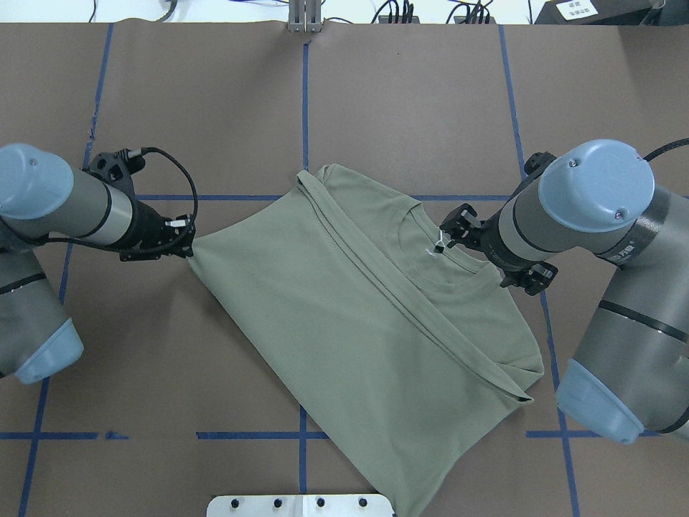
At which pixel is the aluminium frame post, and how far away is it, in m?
(304, 16), 0.989 m
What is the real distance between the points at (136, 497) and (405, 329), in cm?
47.3
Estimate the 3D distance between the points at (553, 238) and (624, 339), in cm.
10.5
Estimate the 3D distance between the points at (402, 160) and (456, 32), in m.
0.339
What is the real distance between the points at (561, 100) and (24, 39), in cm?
108.5
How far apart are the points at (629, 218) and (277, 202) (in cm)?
58.0
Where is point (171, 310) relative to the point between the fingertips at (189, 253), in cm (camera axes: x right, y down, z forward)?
-3.3, 9.4, 1.8
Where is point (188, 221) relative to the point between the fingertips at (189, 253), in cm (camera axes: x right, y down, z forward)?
2.3, -4.4, -9.5
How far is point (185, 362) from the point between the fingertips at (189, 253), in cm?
17.4
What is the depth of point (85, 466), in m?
0.739
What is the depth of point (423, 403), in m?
0.765
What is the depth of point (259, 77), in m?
0.989
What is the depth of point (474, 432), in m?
0.743
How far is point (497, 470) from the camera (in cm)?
74.2
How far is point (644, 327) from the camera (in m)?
0.428
